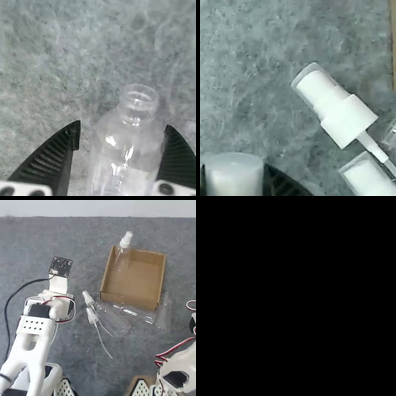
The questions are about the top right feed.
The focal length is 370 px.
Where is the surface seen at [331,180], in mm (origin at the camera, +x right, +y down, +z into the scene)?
(16, 39, 176)

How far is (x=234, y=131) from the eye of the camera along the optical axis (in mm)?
178

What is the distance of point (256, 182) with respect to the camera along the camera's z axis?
0.414 feet

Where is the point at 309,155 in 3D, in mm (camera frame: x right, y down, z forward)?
(6, 28, 177)

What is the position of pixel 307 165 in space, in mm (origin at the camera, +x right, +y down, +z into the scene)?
(5, 32, 177)

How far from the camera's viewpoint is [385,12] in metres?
0.192

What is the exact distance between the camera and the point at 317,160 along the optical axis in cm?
17.7

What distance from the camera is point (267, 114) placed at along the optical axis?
18.0cm

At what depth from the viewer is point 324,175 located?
0.578ft

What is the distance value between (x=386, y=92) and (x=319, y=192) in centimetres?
5.8

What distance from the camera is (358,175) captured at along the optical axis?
16.5 centimetres

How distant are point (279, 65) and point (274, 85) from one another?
0.010 m

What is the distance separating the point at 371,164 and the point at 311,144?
0.093 feet

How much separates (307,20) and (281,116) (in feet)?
0.160

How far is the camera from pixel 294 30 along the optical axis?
189mm

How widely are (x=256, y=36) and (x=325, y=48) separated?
3.4 cm

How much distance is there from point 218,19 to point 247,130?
5.8 centimetres

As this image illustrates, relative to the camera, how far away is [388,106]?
0.601 feet
